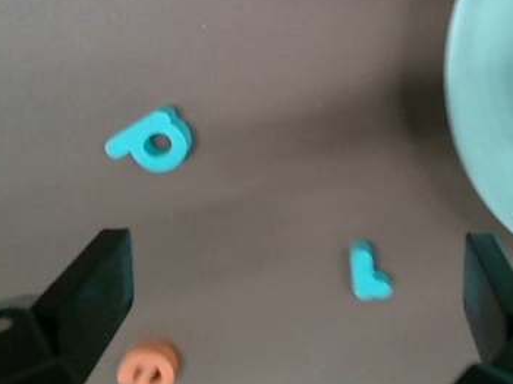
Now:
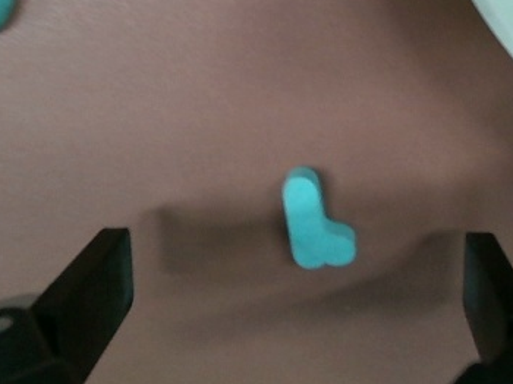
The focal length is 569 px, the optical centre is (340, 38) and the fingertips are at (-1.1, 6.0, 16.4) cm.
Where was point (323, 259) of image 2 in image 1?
[372, 295]
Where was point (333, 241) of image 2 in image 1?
[378, 284]
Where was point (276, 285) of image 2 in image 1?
[340, 307]
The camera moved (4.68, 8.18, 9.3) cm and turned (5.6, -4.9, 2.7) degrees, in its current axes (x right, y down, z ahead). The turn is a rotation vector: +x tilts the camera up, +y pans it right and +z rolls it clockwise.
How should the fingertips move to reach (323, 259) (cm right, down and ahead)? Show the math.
In image 1: (372, 295)
Lens distortion: small
Without the rotation = (372, 295) rotated by (-5.6, 4.9, -2.7) degrees = (438, 365)
Disparity in x = 438 - 323 = 115 px
Pixels from centre = 438 - 340 = 98 px
Depth = (focal length * move right - pixels from centre * move ahead) / disparity = (569 * 4.68 - 98 * 9.3) / 115 = (2662.92 - 911.4) / 115 = 1751.52 / 115 = 15.2 cm
Right of the camera = (x - centre x) * depth / focal length = (323 - 340) * 15.2 / 569 = -0.5 cm
Down from the camera = (y - centre y) * depth / focal length = (259 - 38) * 15.2 / 569 = 5.9 cm
Offset = (right, down, depth) - fingertips = (-0.5, 5.9, 15.2) - (-1.1, 6.0, 16.4) = (0.6, -0.1, -1.2) cm
If I closed now, would that point be between the fingertips? yes
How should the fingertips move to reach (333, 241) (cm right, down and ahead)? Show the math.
In image 1: (378, 284)
Lens distortion: small
Without the rotation = (378, 284) rotated by (-5.6, 4.9, -2.7) degrees = (444, 353)
Disparity in y = 353 - 241 = 112 px
Pixels from centre = 353 - 38 = 315 px
Depth = (focal length * move down - pixels from centre * move ahead) / disparity = (569 * 8.18 - 315 * 9.3) / 112 = (4654.42 - 2929.5) / 112 = 1724.92 / 112 = 15.4 cm
Right of the camera = (x - centre x) * depth / focal length = (333 - 340) * 15.4 / 569 = -0.2 cm
Down from the camera = (y - centre y) * depth / focal length = (241 - 38) * 15.4 / 569 = 5.5 cm
Offset = (right, down, depth) - fingertips = (-0.2, 5.5, 15.4) - (-1.1, 6.0, 16.4) = (0.9, -0.5, -1.0) cm
If I closed now, would that point be between the fingertips? yes
